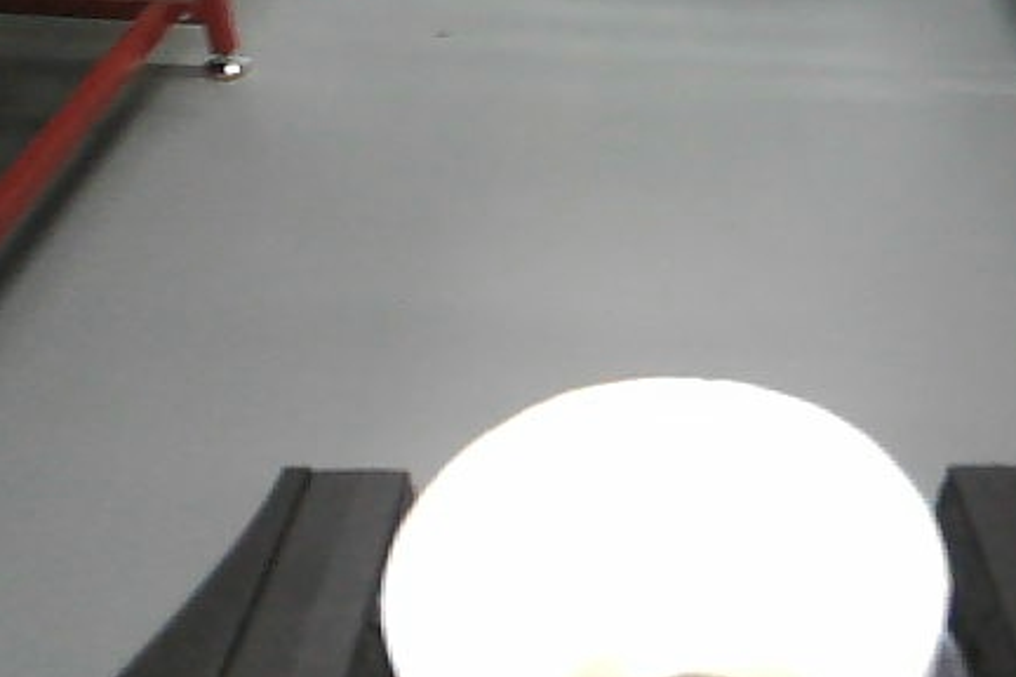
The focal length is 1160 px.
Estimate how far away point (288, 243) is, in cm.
186.1
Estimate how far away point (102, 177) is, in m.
1.968
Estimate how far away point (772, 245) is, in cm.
191.7
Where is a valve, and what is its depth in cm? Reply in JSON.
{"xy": [666, 591], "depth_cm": 12.1}
